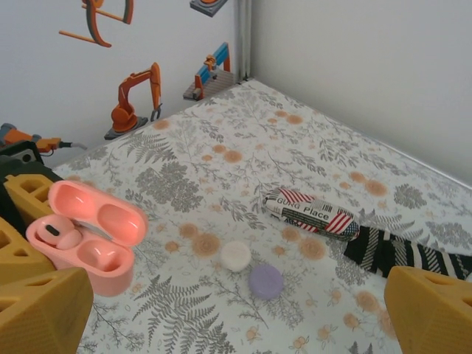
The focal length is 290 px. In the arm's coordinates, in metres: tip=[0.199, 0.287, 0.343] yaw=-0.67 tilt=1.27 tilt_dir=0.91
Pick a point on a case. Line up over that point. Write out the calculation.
Case: at (107, 259)
Spot straight below the gripper: below the image
Error right in the image ≈ -0.071 m
Error up in the image ≈ 0.037 m
Image right, in the arm's axes = (cos(yaw), sin(yaw)) = (cos(-0.67), sin(-0.67)) = (0.784, -0.621)
Image up, in the arm's axes = (-sin(yaw), cos(yaw)) = (0.621, 0.784)
Move = error right × image right + error up × image up = -0.071 × (0.784, -0.621) + 0.037 × (0.621, 0.784) = (-0.033, 0.073) m
Goal = tip + move = (0.199, 0.287) + (-0.033, 0.073) = (0.166, 0.360) m
Distance to move = √((-0.033)² + 0.073²) = 0.080 m
Lined up before the move (within 0.02 m)? 0.080 ≥ 0.02, so no
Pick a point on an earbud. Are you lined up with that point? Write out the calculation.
Earbud: at (57, 231)
Spot straight below the gripper: below the image
Error right in the image ≈ -0.096 m
Error up in the image ≈ 0.045 m
Image right, in the arm's axes = (cos(yaw), sin(yaw)) = (cos(-0.67), sin(-0.67)) = (0.784, -0.621)
Image up, in the arm's axes = (-sin(yaw), cos(yaw)) = (0.621, 0.784)
Move = error right × image right + error up × image up = -0.096 × (0.784, -0.621) + 0.045 × (0.621, 0.784) = (-0.047, 0.095) m
Goal = tip + move = (0.199, 0.287) + (-0.047, 0.095) = (0.152, 0.382) m
Distance to move = √((-0.047)² + 0.095²) = 0.106 m
Lined up (within 0.02 m)? 0.106 ≥ 0.02, so no
